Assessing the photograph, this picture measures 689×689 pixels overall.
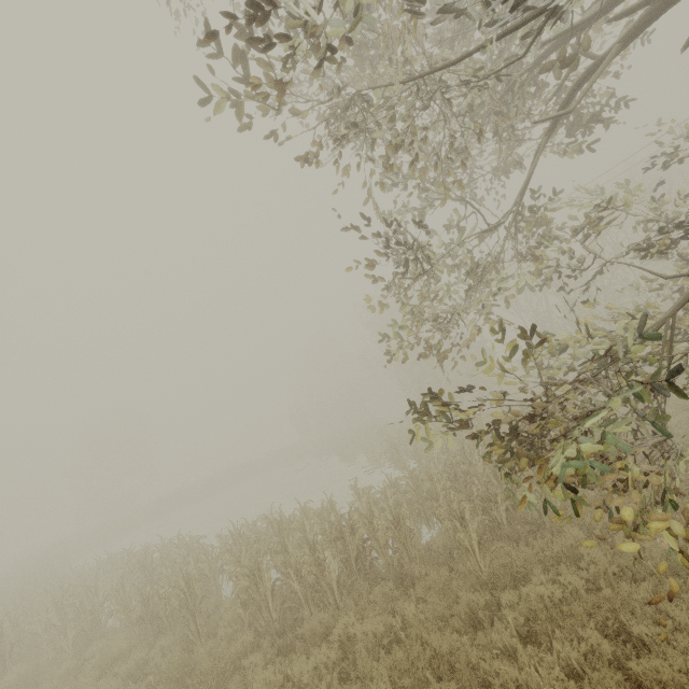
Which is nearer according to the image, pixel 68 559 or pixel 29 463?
pixel 68 559

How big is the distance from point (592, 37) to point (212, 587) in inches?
656

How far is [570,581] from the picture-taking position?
5770mm

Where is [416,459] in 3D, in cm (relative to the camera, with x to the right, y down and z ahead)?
(301, 481, 1446)

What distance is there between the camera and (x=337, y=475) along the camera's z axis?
24.7 metres

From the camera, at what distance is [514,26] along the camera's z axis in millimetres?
3104

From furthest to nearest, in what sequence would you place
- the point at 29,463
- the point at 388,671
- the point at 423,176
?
1. the point at 29,463
2. the point at 388,671
3. the point at 423,176

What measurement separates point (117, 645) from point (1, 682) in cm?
409

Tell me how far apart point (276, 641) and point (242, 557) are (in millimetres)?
2301

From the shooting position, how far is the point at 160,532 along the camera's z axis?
2745cm

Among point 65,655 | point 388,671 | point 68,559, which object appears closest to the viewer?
point 388,671

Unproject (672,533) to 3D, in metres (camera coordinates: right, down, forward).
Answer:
(3.10, 1.79, 3.26)

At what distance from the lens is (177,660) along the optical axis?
700 centimetres

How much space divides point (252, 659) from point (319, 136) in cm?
903

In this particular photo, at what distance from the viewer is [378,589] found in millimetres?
7078

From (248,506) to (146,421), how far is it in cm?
3031

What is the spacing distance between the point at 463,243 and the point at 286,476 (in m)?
30.2

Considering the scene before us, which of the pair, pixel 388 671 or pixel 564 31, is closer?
pixel 564 31

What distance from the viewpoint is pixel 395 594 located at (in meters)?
6.95

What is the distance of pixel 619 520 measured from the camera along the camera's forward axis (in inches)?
153

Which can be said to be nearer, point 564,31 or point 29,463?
point 564,31

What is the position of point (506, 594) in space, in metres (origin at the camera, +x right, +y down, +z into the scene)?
(2.80, 4.33, 5.95)
